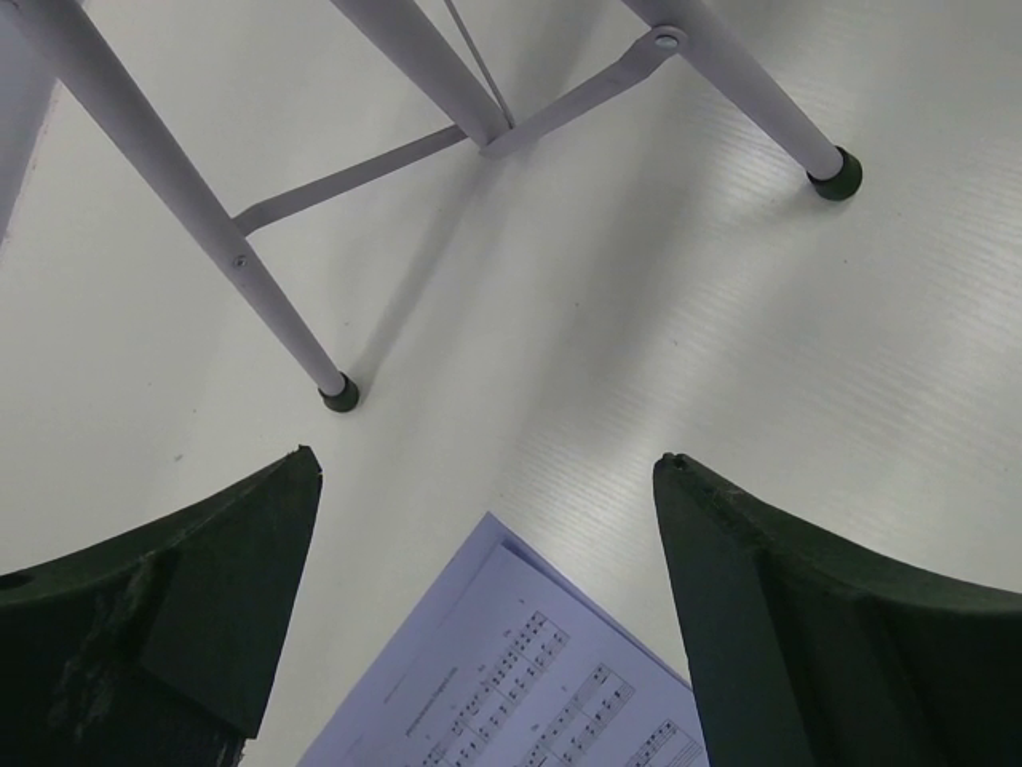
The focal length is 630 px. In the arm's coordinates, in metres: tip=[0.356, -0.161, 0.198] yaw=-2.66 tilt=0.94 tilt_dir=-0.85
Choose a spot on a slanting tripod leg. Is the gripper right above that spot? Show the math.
Slanting tripod leg: at (711, 48)
Where the gripper would land: (611, 437)
Offset right in the picture ~ 0.053 m
Offset up in the picture ~ 0.120 m
Picture right, in the arm's axes = (cos(yaw), sin(yaw)) = (cos(-2.66), sin(-2.66)) = (-0.886, -0.463)
Picture up, in the arm's axes = (-sin(yaw), cos(yaw)) = (0.463, -0.886)
Move = offset right * picture right + offset up * picture up = 0.053 * (-0.886, -0.463) + 0.120 * (0.463, -0.886) = (0.009, -0.131) m
Target = tip + move = (0.356, -0.161) + (0.009, -0.131) = (0.365, -0.292) m
Length of the move = sqrt(0.009**2 + (-0.131)**2) = 0.131 m
Lined up (within 0.02 m)? 0.131 >= 0.02, so no
